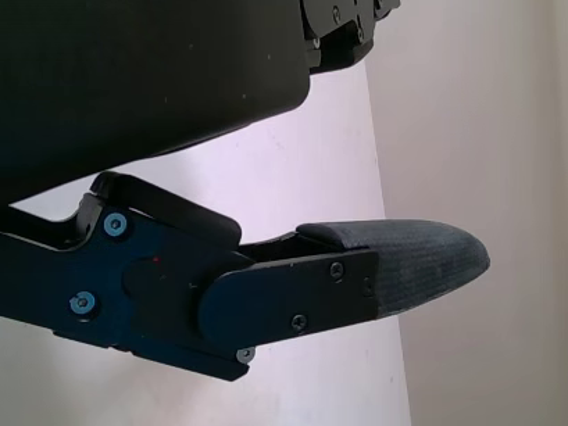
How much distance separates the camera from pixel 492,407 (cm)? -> ~47.2 centimeters
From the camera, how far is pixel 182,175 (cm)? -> ~22.1 centimeters
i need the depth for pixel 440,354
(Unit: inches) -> ~18.7 inches
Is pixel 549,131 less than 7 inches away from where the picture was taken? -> No
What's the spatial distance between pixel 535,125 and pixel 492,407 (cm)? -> ~24.0 centimeters
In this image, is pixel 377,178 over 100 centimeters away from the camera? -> No
